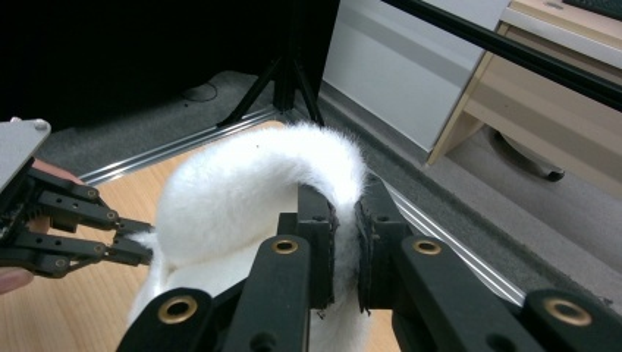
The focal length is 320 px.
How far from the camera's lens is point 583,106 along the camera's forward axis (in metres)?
1.019

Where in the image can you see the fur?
[250, 191]

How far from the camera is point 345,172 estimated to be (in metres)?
0.104

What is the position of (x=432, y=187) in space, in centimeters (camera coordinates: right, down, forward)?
(55.4, 5.2, 145.2)

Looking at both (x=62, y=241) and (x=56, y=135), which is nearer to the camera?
(x=62, y=241)

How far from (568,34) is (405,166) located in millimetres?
757

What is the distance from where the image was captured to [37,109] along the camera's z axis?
47.37 inches

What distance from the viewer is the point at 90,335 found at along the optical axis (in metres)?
0.334

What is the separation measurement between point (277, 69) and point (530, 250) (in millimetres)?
1301

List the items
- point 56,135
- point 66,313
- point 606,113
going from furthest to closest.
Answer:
point 56,135 → point 606,113 → point 66,313

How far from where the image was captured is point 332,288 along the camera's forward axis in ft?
0.281

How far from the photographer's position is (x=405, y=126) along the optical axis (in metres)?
1.528

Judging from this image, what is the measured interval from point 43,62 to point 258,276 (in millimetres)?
1460

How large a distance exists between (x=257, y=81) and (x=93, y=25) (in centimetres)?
63.3

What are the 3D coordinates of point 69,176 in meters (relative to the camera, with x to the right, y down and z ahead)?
(-0.178, 0.001, 0.234)

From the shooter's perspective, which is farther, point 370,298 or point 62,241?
point 62,241

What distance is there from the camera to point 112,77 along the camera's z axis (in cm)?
130.8

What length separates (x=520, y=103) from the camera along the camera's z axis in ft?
3.764
